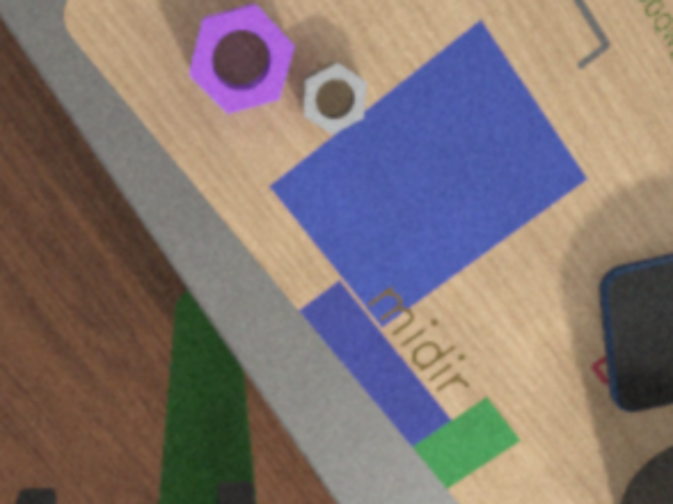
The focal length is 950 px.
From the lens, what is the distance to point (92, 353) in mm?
1299

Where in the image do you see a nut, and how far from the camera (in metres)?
(264, 81), 0.395 metres

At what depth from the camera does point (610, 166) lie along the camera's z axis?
17.64 inches

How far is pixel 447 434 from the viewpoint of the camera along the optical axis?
18.80 inches

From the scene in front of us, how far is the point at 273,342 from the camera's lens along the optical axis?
452 mm

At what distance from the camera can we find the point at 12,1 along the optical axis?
392mm

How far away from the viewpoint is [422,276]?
45.1cm
